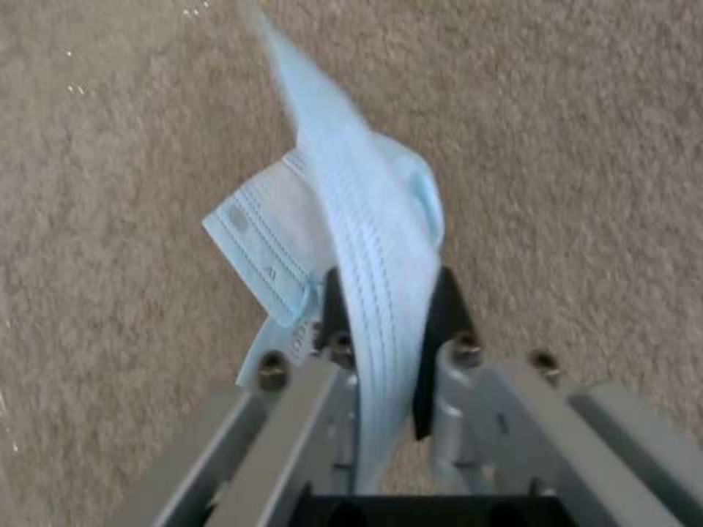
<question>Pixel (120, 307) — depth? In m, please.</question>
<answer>0.158 m</answer>
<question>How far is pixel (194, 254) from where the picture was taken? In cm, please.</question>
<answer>15.1 cm</answer>
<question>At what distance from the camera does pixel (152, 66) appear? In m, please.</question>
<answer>0.155 m</answer>
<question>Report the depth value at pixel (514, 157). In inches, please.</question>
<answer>5.3 in</answer>
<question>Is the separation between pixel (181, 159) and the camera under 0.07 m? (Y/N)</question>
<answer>N</answer>
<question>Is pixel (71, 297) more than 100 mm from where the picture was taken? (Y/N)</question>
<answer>Y</answer>
